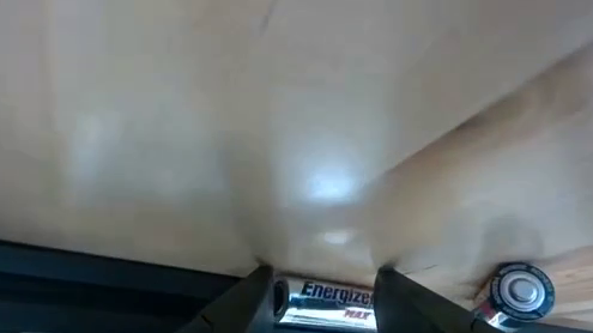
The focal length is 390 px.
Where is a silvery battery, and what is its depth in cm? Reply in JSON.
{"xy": [326, 306], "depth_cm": 11.5}
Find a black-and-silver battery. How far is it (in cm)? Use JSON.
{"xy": [515, 297], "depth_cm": 10.1}
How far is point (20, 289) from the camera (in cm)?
9.9
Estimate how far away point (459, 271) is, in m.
0.113
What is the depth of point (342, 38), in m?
0.037
